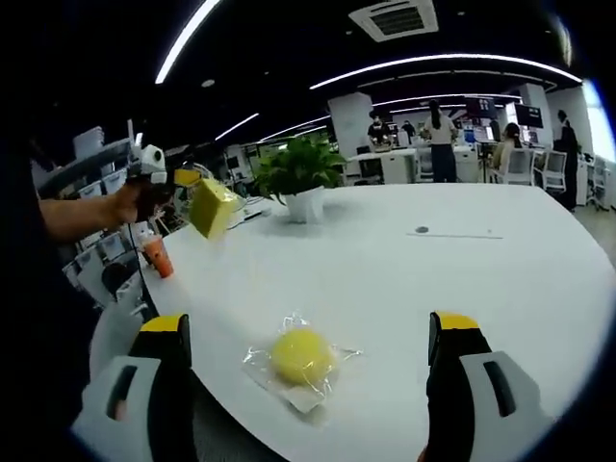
- What's the camera depth reading for the spot at (270, 260)? Answer in centimeters. Roughly is fine.
- 59cm.
- The spot at (254, 199) and the spot at (352, 280): which of them is farther from the lens?
- The spot at (254, 199).
- How far into the scene is the spot at (198, 277), counting from the camera? Answer in centimeters. Roughly is fine.
- 58cm.
- Estimate depth: the spot at (264, 74). Answer in centimeters. Roughly is fine.
- 293cm.
- At what distance from the camera does the spot at (339, 343) appear? Answer in centimeters. Roughly is fine.
- 27cm.
- What's the distance from my viewpoint to the spot at (198, 347)? Answer in centimeters. Roughly is fine.
- 30cm.
- How far is the spot at (264, 74) located from the spot at (198, 347)? Answer in centimeters. Roughly is fine.
- 411cm.
- Any idea how far the spot at (270, 260) is from the spot at (198, 277)? Answer in centimeters. Roughly is fine.
- 25cm.
